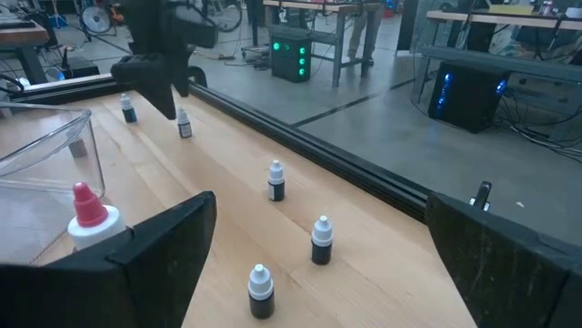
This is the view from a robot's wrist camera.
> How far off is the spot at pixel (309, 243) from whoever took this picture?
0.9 ft.
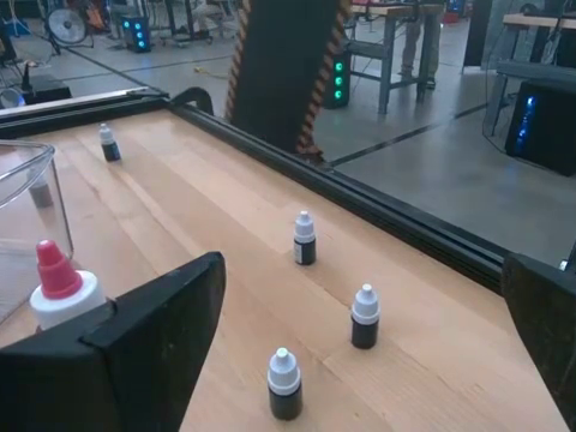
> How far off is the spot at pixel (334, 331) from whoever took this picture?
0.9 ft.
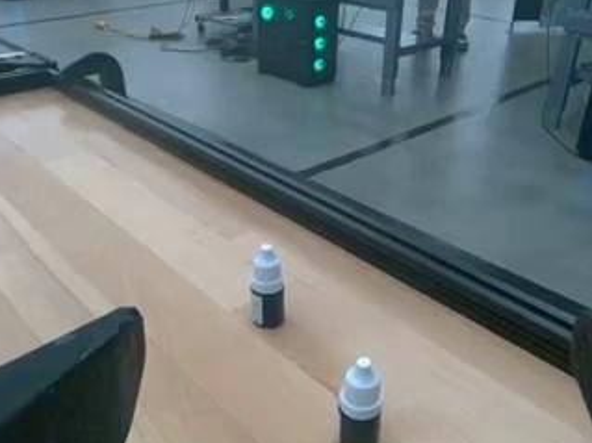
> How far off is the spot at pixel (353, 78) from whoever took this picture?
9.6 ft.
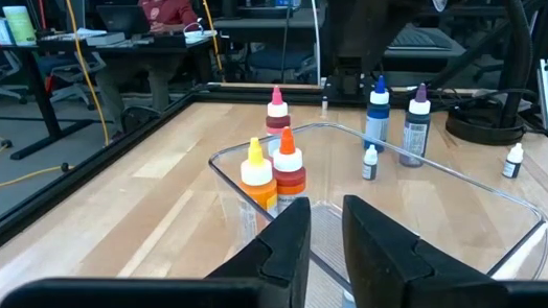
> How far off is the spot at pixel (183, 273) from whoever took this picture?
1.1 ft.
